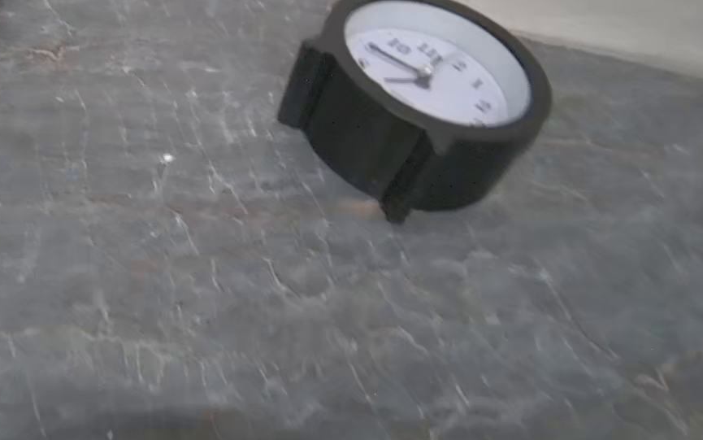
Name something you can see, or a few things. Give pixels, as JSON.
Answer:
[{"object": "black clock", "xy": [421, 98]}]

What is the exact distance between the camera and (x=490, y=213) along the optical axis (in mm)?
281

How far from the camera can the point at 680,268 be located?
11.98 inches

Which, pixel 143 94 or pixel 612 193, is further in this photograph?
pixel 612 193

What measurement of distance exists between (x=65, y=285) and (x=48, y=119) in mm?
81

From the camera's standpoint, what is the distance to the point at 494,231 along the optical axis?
27.4 cm

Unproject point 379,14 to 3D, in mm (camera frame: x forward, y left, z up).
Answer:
(280, -9, 92)

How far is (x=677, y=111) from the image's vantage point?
0.393 m

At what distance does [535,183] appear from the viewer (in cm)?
30.6

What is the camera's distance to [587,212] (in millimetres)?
305

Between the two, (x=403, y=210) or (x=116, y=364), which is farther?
(x=403, y=210)

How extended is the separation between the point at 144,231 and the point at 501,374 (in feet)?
0.476

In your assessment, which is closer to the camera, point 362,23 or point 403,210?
point 403,210

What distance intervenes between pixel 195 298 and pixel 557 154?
21.4 cm

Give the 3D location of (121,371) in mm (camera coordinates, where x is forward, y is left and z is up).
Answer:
(168, 76, -47)

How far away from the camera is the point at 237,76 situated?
0.913ft

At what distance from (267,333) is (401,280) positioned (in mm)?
64

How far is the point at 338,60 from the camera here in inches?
9.42
